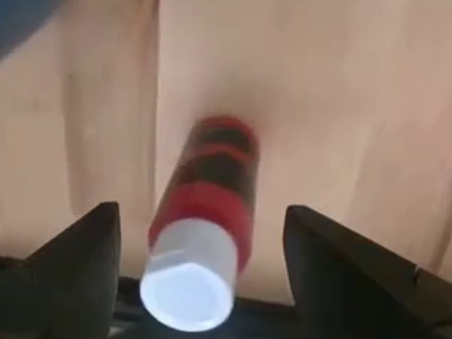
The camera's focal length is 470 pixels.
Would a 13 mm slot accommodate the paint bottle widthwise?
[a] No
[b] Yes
[a]
